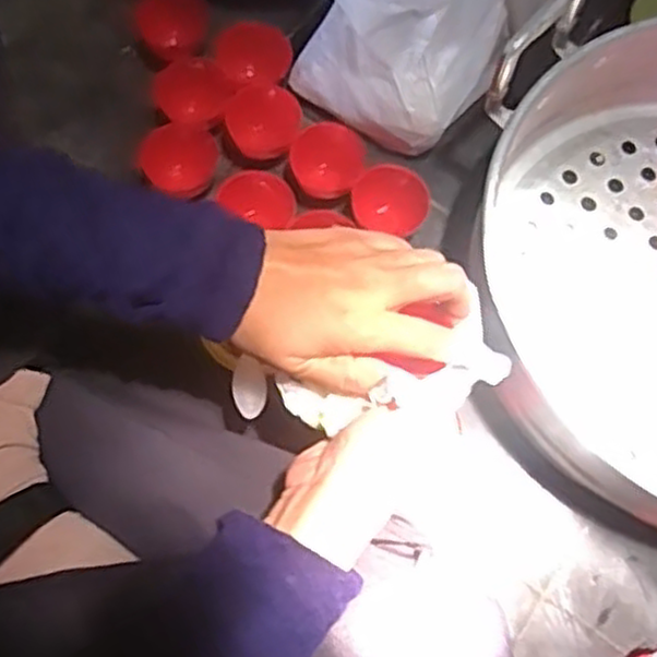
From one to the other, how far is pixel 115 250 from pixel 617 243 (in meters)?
0.41

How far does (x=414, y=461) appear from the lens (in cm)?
38.8

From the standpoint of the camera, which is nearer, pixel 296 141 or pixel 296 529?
pixel 296 529

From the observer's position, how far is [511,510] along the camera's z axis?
1.819 ft

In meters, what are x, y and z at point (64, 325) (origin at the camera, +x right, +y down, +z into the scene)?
(-0.166, -0.002, 0.487)

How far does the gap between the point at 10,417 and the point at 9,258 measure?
0.16 meters

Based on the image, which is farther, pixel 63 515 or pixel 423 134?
pixel 423 134

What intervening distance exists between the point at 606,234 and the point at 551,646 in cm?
30.1

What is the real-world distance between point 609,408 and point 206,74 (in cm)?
38.7

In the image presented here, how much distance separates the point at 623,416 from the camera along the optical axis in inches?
23.19

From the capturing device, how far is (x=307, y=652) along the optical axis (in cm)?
35.4

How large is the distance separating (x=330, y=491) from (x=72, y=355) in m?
0.23

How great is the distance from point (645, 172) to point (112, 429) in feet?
1.49

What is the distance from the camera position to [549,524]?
55.5 centimetres

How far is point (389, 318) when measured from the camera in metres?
0.39

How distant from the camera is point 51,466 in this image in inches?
18.72

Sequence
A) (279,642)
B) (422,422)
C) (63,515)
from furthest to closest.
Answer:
(63,515)
(422,422)
(279,642)

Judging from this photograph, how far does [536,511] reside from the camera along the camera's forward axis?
556 mm

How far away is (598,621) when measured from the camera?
21.12 inches

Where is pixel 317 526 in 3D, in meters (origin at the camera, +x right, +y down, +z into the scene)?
(-0.006, 0.090, 0.363)

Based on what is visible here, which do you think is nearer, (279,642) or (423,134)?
(279,642)

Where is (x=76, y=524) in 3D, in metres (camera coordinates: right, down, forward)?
(-0.152, 0.117, 0.466)

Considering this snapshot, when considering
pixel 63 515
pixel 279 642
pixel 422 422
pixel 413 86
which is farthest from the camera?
pixel 413 86
